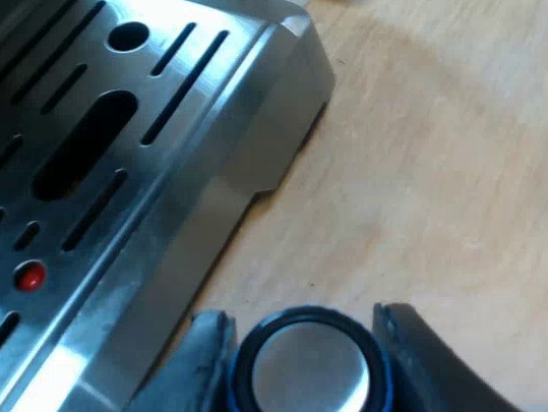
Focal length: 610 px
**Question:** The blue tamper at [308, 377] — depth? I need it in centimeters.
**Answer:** 9.6 centimeters.

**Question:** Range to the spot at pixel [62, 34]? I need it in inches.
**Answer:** 10.8 inches.

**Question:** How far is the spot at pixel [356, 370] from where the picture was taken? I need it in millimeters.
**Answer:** 95 millimeters.

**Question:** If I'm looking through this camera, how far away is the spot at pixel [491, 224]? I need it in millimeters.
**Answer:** 259 millimeters.

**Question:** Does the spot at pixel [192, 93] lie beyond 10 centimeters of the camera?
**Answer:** Yes.

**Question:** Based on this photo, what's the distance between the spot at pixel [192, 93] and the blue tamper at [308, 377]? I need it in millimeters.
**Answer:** 168 millimeters.

